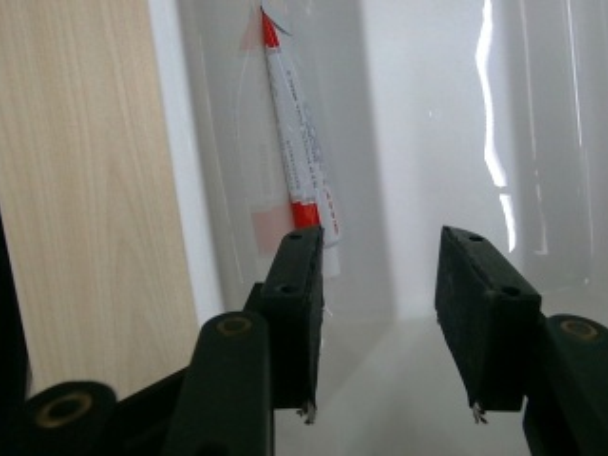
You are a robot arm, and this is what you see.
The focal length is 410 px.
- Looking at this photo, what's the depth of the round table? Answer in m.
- No round table visible.
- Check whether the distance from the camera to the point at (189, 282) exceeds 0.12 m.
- Yes.
